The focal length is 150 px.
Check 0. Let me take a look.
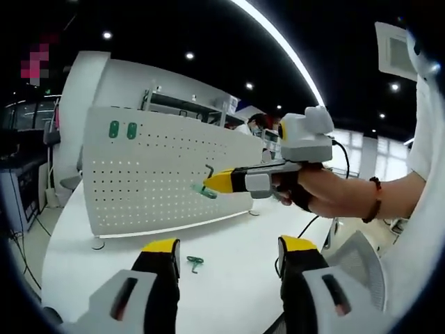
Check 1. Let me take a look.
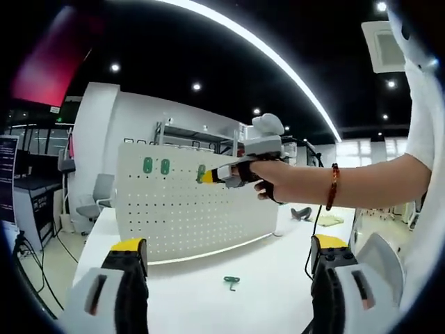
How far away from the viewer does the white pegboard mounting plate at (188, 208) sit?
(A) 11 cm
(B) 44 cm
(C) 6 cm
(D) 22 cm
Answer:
B
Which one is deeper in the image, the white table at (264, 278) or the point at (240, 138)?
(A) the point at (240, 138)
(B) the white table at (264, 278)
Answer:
A
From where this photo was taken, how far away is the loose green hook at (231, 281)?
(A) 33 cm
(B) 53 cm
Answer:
A
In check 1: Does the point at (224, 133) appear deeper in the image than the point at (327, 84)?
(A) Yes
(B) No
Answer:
A
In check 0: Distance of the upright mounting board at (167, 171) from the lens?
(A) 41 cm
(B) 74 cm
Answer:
A
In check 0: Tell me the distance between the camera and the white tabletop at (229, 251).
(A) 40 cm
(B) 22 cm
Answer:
A
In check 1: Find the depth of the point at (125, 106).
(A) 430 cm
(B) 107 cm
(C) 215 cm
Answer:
C
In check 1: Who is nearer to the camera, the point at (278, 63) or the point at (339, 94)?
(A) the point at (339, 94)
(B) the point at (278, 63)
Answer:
B
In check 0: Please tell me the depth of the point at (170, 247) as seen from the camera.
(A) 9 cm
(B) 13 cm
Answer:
A
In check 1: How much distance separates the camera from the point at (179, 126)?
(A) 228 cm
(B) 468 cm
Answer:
A
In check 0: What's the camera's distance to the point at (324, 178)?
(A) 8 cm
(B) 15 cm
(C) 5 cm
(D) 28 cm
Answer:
B
